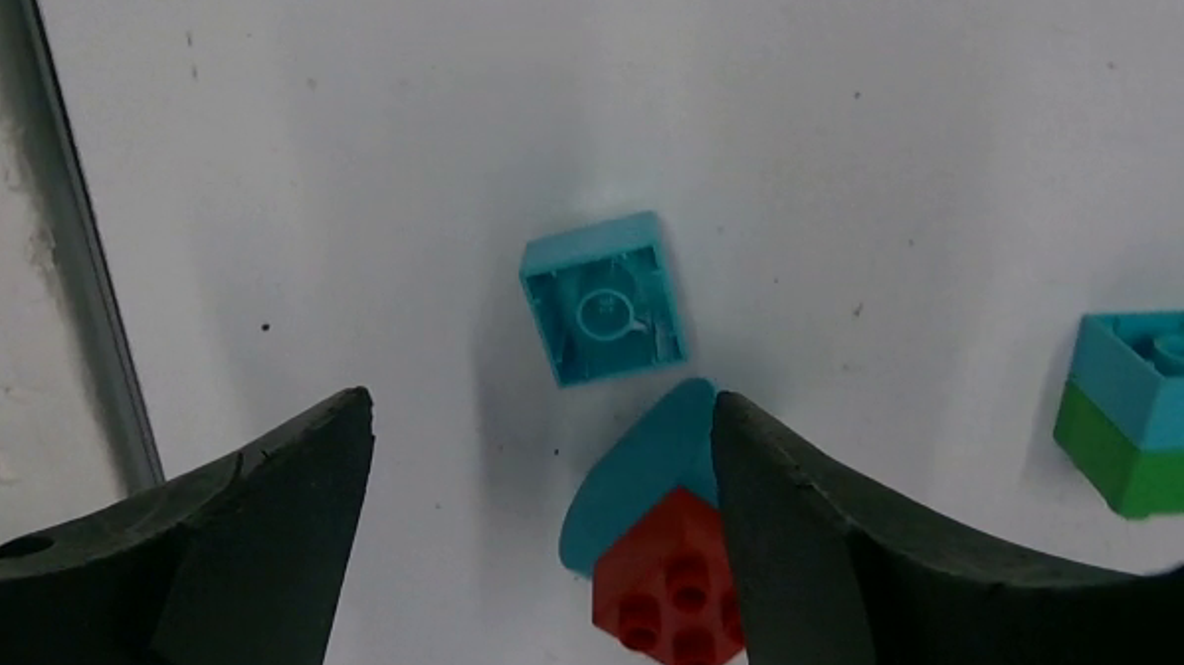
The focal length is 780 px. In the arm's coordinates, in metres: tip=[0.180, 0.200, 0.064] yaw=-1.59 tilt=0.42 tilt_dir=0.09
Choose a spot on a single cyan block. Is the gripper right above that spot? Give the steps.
Single cyan block: at (602, 299)
Where the gripper would land: (551, 329)
Offset right in the image ≈ 0.011 m
Offset up in the image ≈ 0.006 m
Image right, in the arm's axes = (cos(yaw), sin(yaw)) = (cos(-1.59), sin(-1.59)) = (-0.019, -1.000)
Image up, in the arm's axes = (-sin(yaw), cos(yaw)) = (1.000, -0.019)
Move = offset right · image right + offset up · image up = 0.011 · (-0.019, -1.000) + 0.006 · (1.000, -0.019) = (0.006, -0.011) m
Goal = tip + move = (0.180, 0.200) + (0.006, -0.011) = (0.186, 0.189) m
Length of the move = √(0.006² + (-0.011)²) = 0.013 m
Lined up (within 0.02 m)? 0.013 < 0.02, so yes
